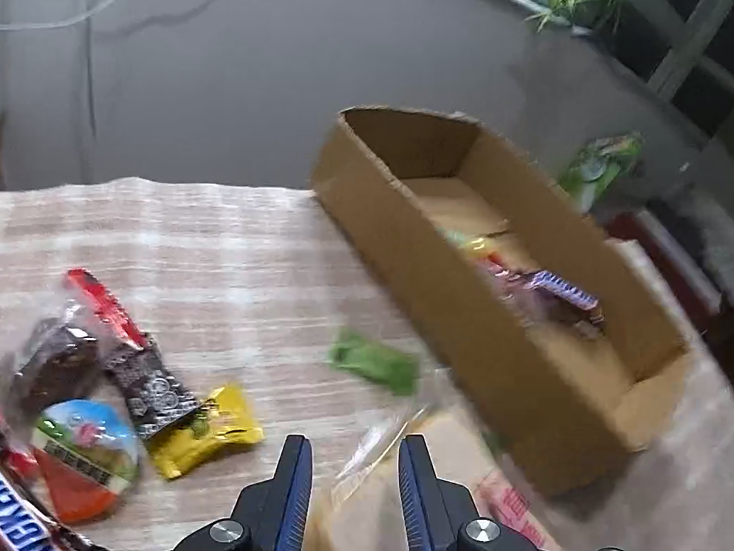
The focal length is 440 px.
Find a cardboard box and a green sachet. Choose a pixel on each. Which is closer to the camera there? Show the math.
Cardboard box: pixel (569, 403), depth ≈ 16.9 cm
Green sachet: pixel (375, 361), depth ≈ 21.4 cm
Depths: 16.9 < 21.4
Answer: cardboard box
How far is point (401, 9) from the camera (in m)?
0.497
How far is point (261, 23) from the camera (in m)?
0.468
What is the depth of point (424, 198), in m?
0.321
